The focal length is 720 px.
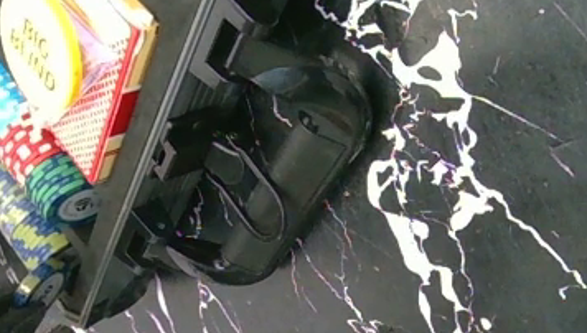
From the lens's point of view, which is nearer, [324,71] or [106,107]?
[324,71]

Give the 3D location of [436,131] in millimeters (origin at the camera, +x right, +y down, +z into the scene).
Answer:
(50, -12, 260)

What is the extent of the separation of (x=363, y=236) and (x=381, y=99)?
5.9 centimetres

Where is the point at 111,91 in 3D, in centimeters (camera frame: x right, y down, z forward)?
(-7.2, -2.9, 28.6)

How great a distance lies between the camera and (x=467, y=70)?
0.809 feet

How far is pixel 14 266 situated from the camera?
0.57 m

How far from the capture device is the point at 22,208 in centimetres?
37.8

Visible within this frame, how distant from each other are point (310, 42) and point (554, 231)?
11.7 centimetres

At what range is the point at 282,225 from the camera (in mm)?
290

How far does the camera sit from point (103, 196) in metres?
0.33

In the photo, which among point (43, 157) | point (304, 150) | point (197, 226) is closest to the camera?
point (304, 150)

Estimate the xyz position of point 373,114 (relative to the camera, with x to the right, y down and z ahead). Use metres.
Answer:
(0.030, -0.019, 0.278)

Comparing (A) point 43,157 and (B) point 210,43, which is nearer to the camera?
(B) point 210,43

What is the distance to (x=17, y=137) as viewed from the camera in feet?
1.14

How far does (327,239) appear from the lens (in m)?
0.31

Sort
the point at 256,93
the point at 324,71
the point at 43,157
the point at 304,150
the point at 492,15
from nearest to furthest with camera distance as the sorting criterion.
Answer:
the point at 492,15, the point at 324,71, the point at 304,150, the point at 256,93, the point at 43,157

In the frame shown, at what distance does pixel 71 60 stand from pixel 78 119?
4.3 cm

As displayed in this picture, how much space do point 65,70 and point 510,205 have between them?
0.561 ft

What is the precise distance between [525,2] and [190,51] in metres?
0.11

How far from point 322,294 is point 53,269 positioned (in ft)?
0.47

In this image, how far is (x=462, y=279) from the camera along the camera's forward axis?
0.27 meters

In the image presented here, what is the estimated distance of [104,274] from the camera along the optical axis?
0.35 metres

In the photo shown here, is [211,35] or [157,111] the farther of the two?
[157,111]
